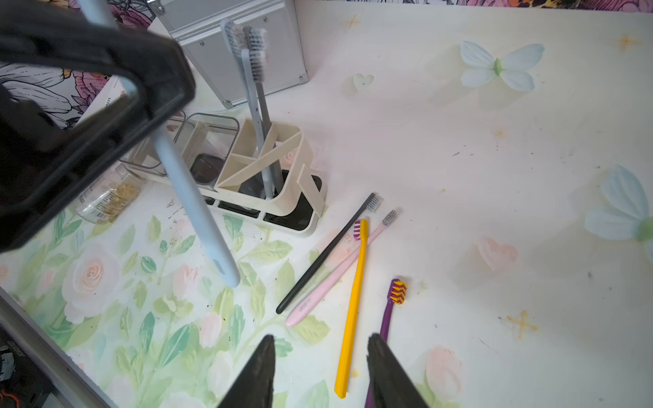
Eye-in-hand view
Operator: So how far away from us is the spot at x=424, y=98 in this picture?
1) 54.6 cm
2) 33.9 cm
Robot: 2) 33.9 cm
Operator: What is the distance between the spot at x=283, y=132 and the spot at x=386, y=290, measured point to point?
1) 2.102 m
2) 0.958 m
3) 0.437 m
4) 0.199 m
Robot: 4) 0.199 m
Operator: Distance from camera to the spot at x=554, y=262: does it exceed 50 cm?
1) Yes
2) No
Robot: 2) No
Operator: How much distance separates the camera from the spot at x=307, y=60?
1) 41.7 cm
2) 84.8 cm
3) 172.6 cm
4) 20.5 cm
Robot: 1) 41.7 cm
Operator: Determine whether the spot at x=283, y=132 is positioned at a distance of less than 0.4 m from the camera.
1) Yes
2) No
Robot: 1) Yes
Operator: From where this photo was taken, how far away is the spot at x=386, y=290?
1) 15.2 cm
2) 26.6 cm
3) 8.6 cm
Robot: 2) 26.6 cm
